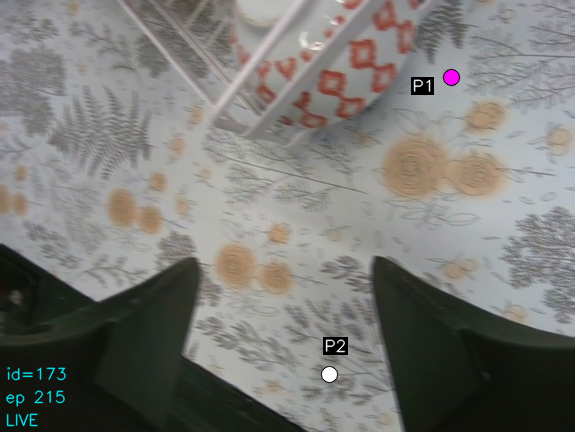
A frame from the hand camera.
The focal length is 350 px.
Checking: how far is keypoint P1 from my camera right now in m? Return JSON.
{"value_m": 0.240}
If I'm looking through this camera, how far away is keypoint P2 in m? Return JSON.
{"value_m": 0.289}
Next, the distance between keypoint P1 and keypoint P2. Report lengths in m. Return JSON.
{"value_m": 0.243}
